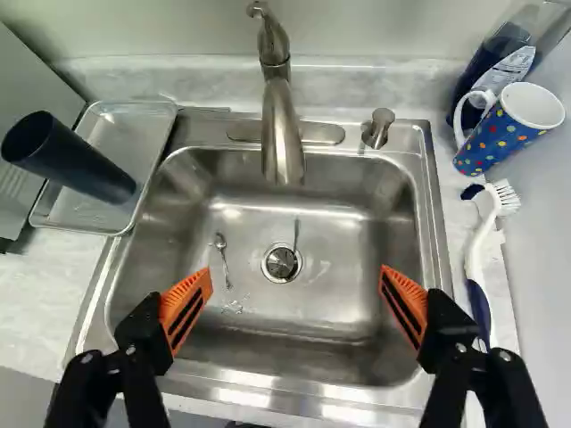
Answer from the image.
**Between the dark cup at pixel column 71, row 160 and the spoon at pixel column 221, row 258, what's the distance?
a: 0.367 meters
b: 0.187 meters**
a

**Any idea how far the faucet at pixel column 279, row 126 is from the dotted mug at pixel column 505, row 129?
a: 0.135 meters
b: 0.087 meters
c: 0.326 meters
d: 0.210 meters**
c

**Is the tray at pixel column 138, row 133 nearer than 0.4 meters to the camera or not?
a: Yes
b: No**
b

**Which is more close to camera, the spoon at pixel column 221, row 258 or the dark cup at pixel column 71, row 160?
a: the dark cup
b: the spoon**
a

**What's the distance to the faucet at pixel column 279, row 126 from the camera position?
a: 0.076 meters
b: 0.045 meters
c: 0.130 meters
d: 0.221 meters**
d

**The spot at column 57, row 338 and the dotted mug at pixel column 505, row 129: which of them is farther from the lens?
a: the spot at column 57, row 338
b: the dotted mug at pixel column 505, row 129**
a

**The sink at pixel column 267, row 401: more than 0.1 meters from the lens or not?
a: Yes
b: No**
a

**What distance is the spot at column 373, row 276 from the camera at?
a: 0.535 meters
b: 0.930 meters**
a

